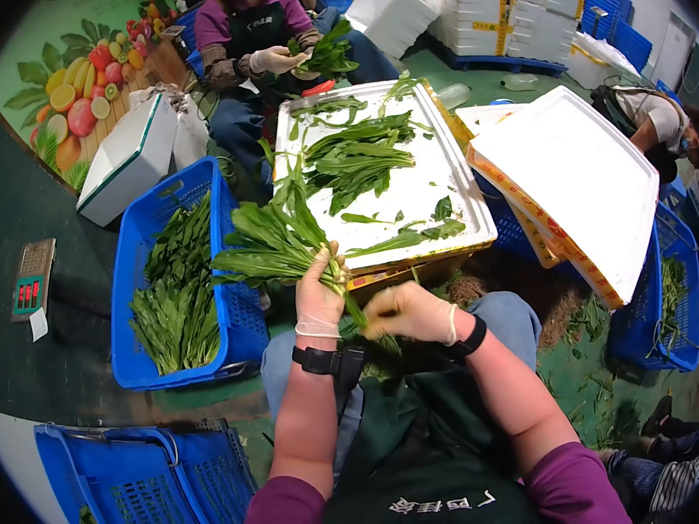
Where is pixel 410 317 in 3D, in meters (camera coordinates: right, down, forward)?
(0.076, 0.070, 0.326)

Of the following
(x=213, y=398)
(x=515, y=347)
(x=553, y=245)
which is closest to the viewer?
(x=515, y=347)

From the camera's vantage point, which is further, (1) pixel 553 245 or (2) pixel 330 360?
(1) pixel 553 245

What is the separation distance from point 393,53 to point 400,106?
100.7 centimetres

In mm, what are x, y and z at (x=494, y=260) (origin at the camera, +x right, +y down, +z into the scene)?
(415, -4, 690)

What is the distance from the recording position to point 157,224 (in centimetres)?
75.4

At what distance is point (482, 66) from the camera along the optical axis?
4.178 feet

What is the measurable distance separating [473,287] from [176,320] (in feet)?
2.616

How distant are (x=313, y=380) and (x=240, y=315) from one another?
1.024ft

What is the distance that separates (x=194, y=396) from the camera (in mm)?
790

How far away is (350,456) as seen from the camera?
36.1 centimetres

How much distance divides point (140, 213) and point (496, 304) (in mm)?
989

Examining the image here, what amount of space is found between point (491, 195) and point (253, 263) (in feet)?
1.716

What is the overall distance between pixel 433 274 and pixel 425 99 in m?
0.511

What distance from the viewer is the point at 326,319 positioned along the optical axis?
370 mm

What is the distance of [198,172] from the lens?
0.705 m

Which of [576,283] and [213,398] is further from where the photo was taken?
[213,398]

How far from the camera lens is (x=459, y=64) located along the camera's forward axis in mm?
1225

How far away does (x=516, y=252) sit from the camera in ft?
2.216

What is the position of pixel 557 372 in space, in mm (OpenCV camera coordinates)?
(681, 370, 628)

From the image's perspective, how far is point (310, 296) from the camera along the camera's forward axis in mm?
375

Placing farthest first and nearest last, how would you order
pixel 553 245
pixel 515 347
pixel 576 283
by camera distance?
pixel 576 283
pixel 553 245
pixel 515 347
